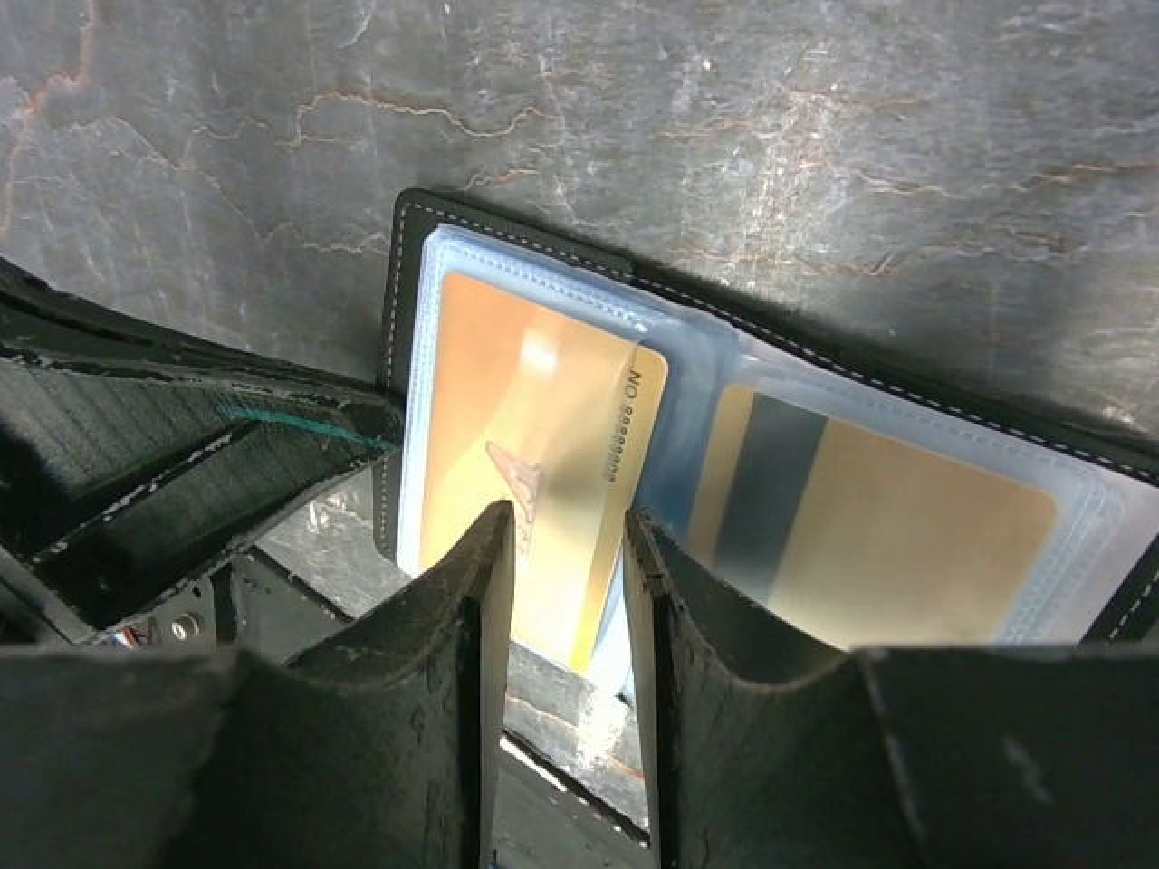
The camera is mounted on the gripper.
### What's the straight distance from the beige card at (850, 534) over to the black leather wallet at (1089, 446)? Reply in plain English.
The black leather wallet at (1089, 446) lies at a distance from the beige card at (850, 534) of about 1.5 inches.

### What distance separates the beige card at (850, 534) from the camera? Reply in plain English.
The estimated depth of the beige card at (850, 534) from the camera is 5.0 inches.

